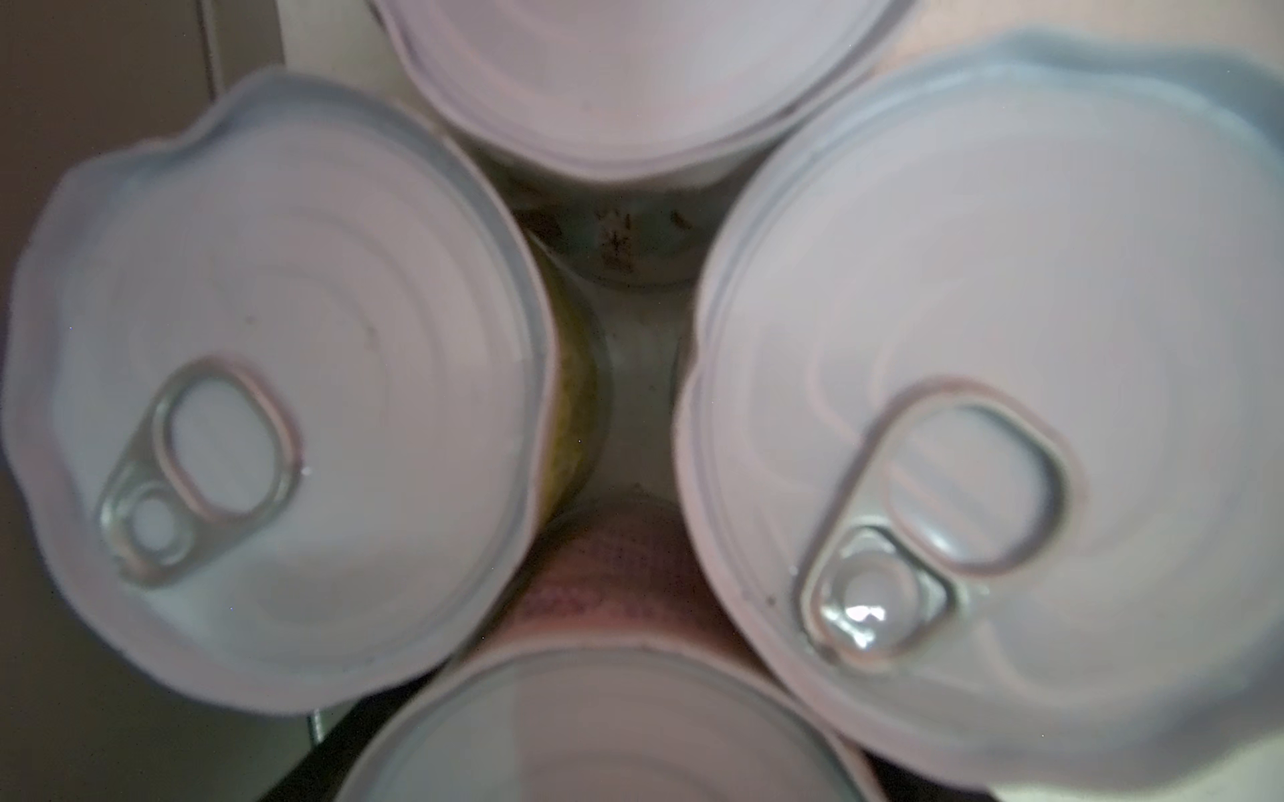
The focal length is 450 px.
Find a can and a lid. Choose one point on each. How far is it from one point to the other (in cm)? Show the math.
Can: pixel (612, 694), depth ≈ 5.1 cm
Lid: pixel (283, 352), depth ≈ 5.8 cm
Offset in the image plane ≈ 5.6 cm
Depth offset = 5.8 - 5.1 = 0.7 cm
Total distance = √(offset in the image plane² + depth offset²) = √(5.6² + 0.7²) = 5.6 cm
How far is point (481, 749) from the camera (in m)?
0.052
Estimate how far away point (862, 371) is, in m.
0.049
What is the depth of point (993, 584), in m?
0.048
